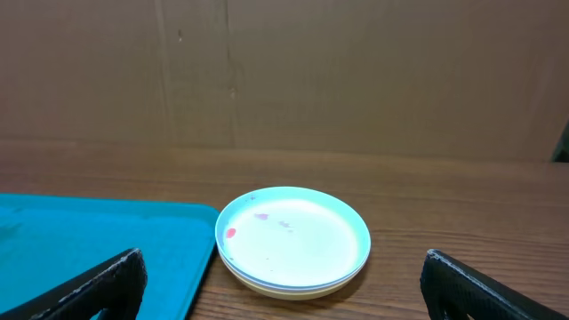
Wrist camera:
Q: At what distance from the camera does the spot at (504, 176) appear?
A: Its depth is about 52.3 cm.
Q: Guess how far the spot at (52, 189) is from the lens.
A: The camera is 48.4 cm from the spot at (52, 189).
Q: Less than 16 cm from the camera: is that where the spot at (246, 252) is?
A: No
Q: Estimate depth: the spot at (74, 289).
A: 6.6 cm or so.
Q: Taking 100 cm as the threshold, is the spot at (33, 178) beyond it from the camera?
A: No
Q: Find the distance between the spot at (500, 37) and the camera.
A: The spot at (500, 37) sits about 49.7 cm away.
